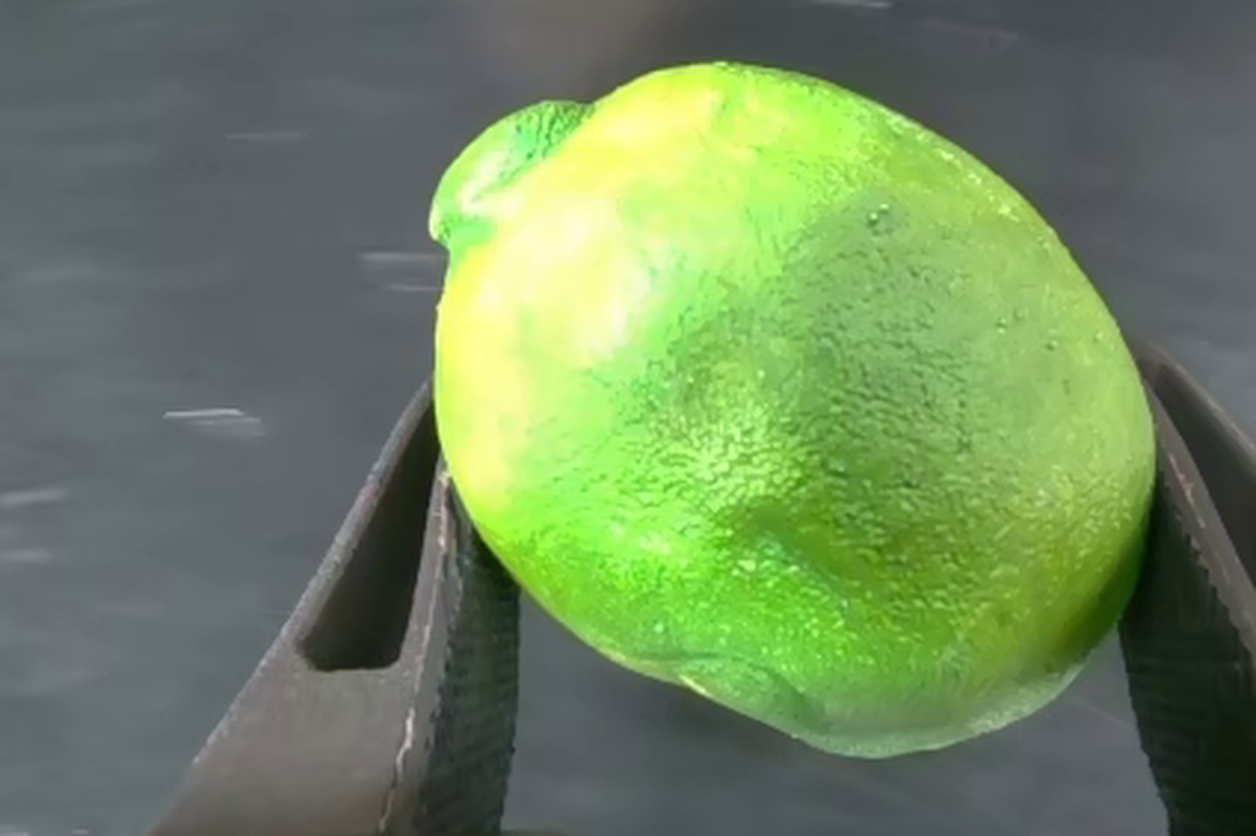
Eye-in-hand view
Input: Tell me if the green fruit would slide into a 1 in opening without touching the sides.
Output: No
